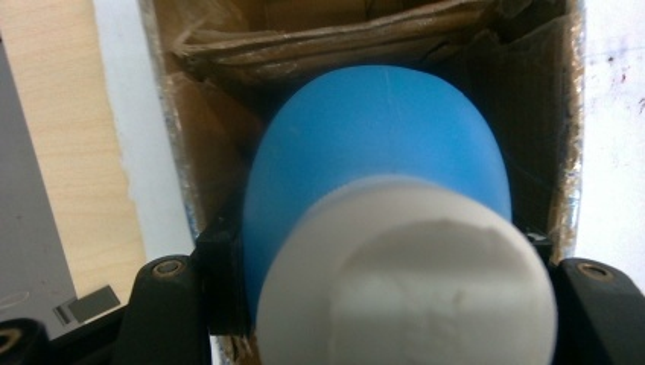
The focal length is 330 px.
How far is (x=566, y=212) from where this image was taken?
0.237 ft

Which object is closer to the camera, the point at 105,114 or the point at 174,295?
the point at 174,295

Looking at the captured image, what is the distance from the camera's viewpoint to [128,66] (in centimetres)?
25.4

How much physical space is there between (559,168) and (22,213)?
130.7cm

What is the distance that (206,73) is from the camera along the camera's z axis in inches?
4.10

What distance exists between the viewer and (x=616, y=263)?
263mm

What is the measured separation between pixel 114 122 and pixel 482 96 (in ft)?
0.894

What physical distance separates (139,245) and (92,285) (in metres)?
0.065

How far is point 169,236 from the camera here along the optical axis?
0.276 metres

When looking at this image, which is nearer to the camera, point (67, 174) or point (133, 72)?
point (133, 72)

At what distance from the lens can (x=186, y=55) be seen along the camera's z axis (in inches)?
3.53

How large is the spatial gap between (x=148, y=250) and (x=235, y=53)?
23.1cm

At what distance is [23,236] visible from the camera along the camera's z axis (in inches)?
38.77

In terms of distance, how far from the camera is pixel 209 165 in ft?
0.324

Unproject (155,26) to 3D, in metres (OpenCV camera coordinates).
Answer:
(-0.042, -0.039, 0.082)

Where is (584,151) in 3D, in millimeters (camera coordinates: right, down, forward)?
(199, -24, 248)
